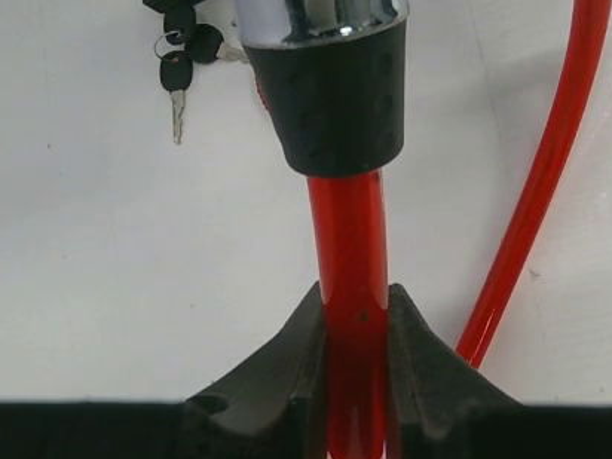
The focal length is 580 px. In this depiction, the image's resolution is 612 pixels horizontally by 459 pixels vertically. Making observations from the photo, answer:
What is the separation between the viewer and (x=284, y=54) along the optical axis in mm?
75

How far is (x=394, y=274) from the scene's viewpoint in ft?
0.880

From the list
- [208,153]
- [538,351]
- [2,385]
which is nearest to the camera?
[538,351]

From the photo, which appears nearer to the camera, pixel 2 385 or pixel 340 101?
pixel 340 101

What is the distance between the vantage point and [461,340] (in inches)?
9.67

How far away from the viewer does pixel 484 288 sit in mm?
240

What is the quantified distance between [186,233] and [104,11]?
0.166 m

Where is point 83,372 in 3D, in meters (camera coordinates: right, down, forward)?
(-0.138, 0.089, 0.378)

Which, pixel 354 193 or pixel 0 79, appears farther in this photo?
pixel 0 79

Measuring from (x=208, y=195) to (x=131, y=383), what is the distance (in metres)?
0.123

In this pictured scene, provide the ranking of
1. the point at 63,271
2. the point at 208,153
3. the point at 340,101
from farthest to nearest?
the point at 63,271
the point at 208,153
the point at 340,101

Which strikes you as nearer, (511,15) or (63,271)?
(511,15)

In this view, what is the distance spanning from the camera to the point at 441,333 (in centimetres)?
25.4

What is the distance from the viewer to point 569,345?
8.84 inches

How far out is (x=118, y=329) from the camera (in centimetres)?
36.4

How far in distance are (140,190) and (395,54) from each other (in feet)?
0.995

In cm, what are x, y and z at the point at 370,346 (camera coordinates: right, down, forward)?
(1.2, 2.2, 10.8)

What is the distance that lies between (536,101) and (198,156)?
189 mm

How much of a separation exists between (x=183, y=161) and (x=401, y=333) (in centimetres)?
26.1

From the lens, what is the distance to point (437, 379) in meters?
0.083

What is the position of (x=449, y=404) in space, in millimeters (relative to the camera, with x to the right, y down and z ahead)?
(19, 23, 73)

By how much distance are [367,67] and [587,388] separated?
0.645 feet

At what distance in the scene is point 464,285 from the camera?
250 millimetres
